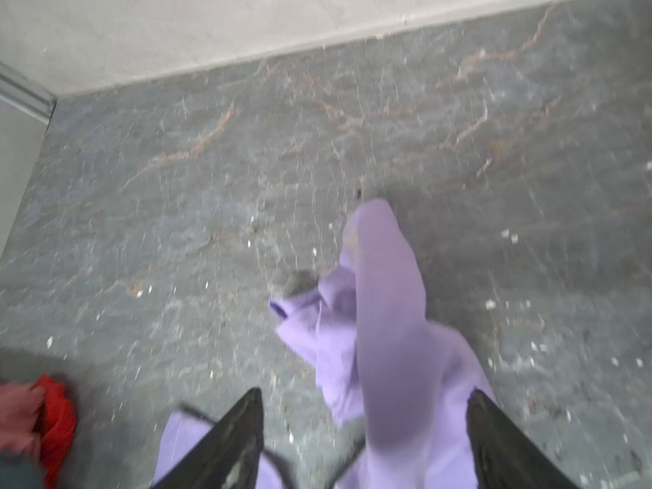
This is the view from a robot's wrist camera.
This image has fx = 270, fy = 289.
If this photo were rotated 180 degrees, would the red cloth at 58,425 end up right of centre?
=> yes
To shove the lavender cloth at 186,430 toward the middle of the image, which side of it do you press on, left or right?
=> left
